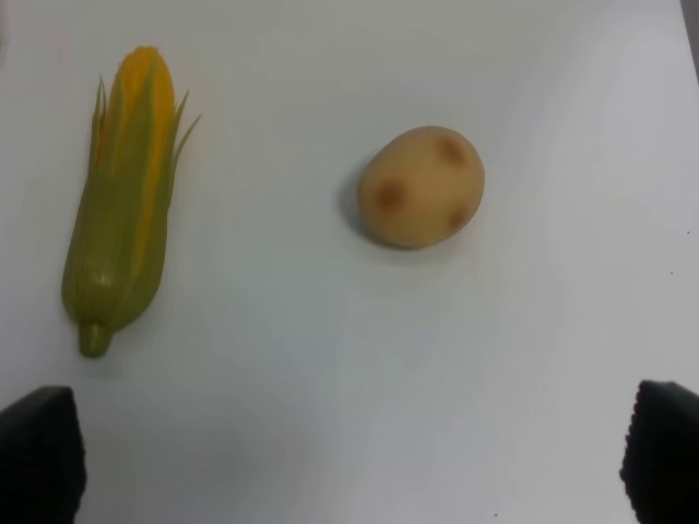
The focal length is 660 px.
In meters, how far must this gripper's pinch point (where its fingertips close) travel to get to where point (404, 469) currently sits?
0.233

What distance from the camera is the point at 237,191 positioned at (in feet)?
1.348

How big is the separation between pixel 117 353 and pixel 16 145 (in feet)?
0.522

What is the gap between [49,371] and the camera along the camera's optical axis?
35.5cm

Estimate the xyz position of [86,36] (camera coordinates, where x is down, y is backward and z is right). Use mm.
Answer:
(-159, -461, -181)

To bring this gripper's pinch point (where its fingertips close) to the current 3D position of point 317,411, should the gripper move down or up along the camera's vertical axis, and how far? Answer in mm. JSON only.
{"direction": "down", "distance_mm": 46}

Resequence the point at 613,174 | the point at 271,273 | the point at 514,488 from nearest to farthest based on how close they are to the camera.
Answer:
the point at 514,488
the point at 271,273
the point at 613,174

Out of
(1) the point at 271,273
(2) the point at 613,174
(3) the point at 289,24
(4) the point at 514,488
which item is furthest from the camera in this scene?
(3) the point at 289,24

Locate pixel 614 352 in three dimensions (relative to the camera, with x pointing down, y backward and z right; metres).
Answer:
(0.048, -0.374, 0.150)

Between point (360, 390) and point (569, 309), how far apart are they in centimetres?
13.2

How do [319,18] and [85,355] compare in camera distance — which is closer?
[85,355]

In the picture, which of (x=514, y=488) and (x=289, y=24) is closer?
(x=514, y=488)

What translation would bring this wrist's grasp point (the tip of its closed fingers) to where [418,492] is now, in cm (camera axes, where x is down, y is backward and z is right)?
(8.4, -21.5, 3.1)

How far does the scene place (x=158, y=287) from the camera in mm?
366

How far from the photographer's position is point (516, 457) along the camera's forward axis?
1.132 feet

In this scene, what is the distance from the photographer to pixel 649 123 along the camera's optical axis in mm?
449

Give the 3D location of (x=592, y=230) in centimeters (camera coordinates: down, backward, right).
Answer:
(-2.2, -40.9, 15.1)

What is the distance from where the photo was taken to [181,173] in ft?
1.362

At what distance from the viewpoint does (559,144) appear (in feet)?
1.438

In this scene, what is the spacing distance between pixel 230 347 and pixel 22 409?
26.4 centimetres

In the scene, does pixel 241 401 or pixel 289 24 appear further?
pixel 289 24

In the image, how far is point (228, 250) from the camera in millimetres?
392

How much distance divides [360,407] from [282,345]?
0.056m

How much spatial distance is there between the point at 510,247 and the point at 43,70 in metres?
0.329

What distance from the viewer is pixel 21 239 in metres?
0.389

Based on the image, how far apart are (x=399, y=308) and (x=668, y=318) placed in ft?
0.512

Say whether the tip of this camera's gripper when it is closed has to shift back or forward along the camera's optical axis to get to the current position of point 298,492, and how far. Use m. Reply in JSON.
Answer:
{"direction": "forward", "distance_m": 0.213}
